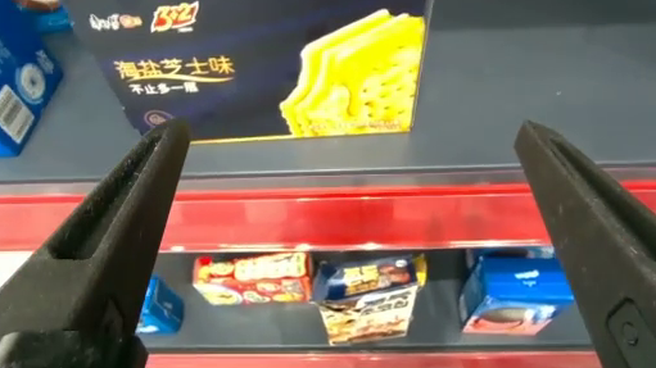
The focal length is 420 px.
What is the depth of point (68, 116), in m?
0.269
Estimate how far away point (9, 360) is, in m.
0.060
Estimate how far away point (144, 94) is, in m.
0.217
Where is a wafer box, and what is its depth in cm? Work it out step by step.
Location: (252, 36)
Edge pixels: (88, 47), (425, 29)
Span in pixels = sqrt((425 - 88)^2 + (47 - 29)^2) = 337 px
Real span: about 15.5 cm
Distance = focal length * real span / span in pixels = 420 * 15.5 / 337 = 19.3 cm
